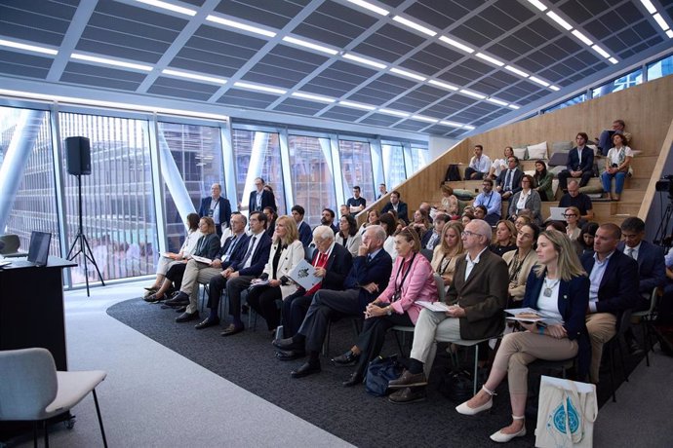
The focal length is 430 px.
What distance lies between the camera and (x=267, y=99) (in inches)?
378

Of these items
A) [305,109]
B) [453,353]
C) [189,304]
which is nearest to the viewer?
[453,353]

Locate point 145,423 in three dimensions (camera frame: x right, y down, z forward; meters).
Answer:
(-1.24, 1.30, 2.80)

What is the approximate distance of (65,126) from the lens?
7.62m

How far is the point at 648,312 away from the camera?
3418 mm

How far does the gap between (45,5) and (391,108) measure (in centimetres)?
808

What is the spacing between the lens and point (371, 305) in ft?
11.1

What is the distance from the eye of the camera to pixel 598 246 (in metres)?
3.24

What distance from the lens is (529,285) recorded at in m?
2.96

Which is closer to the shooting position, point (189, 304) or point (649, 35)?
point (189, 304)

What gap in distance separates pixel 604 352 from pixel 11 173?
8.73 m

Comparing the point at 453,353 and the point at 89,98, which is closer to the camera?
the point at 453,353

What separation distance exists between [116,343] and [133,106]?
18.3ft

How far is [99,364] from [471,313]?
10.6ft

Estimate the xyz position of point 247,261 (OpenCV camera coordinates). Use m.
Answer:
(-1.07, 0.45, 5.16)

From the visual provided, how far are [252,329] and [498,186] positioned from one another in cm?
514

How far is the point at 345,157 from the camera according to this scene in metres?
12.9

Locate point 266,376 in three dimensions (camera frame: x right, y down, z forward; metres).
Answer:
(-0.57, 1.25, 3.52)

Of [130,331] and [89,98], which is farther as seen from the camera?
[89,98]

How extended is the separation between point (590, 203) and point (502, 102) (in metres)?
7.96

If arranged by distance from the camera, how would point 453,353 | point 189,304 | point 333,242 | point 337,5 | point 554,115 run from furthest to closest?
point 554,115, point 337,5, point 189,304, point 333,242, point 453,353

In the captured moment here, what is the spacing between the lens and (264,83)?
8.97 m

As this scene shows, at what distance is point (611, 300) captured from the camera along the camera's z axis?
3.05 metres
